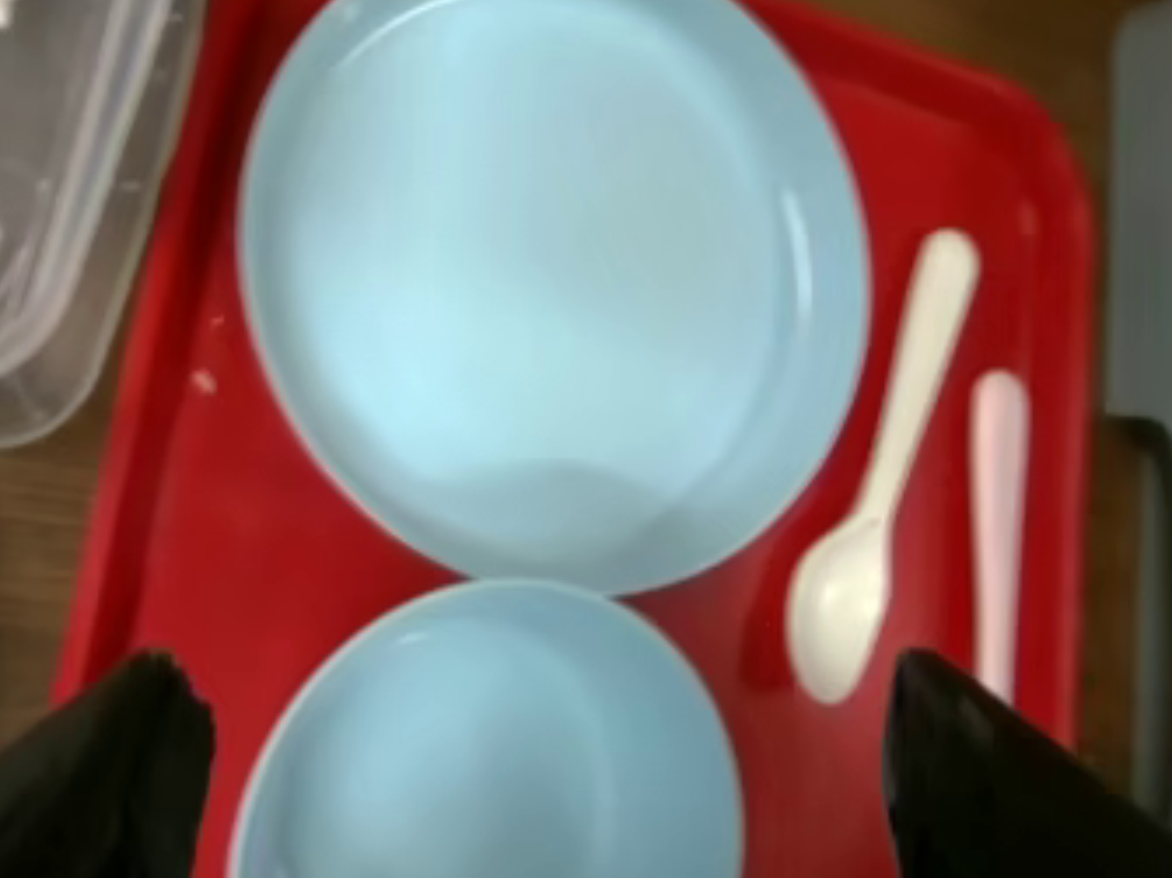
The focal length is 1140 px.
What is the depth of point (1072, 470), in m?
0.37
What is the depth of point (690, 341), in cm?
33.6
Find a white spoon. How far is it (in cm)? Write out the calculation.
Position in the image: (837, 599)
Endpoints: (812, 695), (939, 233)
Size in the image = sqrt((939 - 812)^2 + (695 - 233)^2) = 479 px
True size: about 15.2 cm
Depth = focal length * true size / size in the image = 1140 * 15.2 / 479 = 36.2 cm
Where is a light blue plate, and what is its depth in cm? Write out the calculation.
Position in the image: (495, 778)
Endpoints: (260, 757), (732, 757)
Size in the image = 732 - 260 = 472 px
True size: about 11.1 cm
Depth = focal length * true size / size in the image = 1140 * 11.1 / 472 = 26.8 cm
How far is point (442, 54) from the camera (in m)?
0.32
